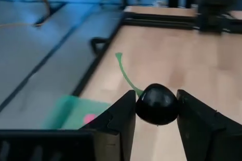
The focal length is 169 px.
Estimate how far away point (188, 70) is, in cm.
53.0
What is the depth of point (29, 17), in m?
2.973
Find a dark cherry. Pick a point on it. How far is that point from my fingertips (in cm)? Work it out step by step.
Where the fingertips would meet: at (156, 99), depth ~ 11.0 cm
Dark cherry: at (156, 103), depth ~ 9.6 cm
Ahead = object depth - fingertip depth = 9.6 - 11.0 = -1.4 cm
Right of the fingertips ~ -0.2 cm
Down from the fingertips ~ 0.0 cm
Total distance = sqrt(ahead**2 + right**2 + down**2) = sqrt((-1.4)**2 + (-0.2)**2 + 0.0**2) = 1.4 cm
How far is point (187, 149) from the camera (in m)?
0.085
